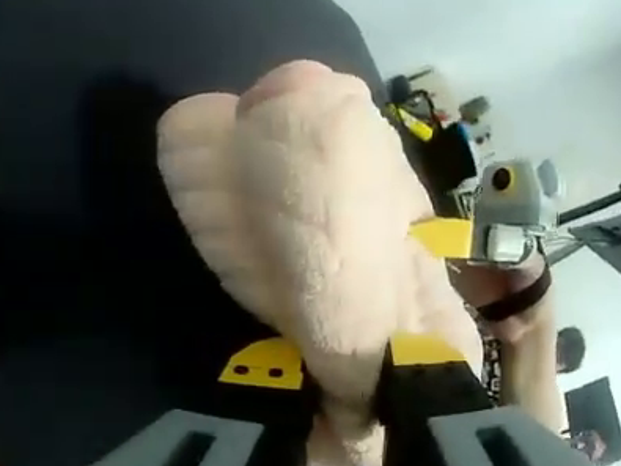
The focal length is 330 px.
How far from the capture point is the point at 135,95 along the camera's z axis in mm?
166

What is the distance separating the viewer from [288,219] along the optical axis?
0.097 meters

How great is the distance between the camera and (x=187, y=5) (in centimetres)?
22.0

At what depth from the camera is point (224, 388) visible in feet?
0.269

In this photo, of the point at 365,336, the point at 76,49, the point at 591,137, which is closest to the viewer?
the point at 365,336

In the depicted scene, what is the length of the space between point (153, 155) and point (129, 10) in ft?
0.368

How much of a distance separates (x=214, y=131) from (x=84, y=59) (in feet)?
0.382

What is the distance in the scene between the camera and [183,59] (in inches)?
8.13

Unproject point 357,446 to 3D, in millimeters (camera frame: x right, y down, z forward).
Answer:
(14, 75, 98)

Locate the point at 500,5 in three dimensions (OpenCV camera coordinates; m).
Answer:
(0.675, -0.795, 0.834)

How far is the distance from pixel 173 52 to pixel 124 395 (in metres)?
0.216

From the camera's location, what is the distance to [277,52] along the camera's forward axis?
1.093 feet

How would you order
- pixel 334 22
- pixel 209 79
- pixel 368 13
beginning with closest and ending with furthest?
1. pixel 209 79
2. pixel 334 22
3. pixel 368 13

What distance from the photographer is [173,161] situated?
0.358 ft

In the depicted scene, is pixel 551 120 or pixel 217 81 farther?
pixel 551 120

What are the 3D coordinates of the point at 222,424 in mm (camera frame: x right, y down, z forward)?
(-20, 44, 65)

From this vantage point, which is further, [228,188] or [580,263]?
[580,263]

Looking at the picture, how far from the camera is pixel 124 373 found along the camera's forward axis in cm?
12.4

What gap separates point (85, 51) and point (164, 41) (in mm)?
70

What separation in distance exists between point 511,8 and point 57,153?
1.379 meters

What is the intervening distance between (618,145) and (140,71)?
238.4 cm

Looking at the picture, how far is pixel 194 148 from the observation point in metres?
0.107

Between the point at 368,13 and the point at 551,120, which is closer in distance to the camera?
the point at 368,13
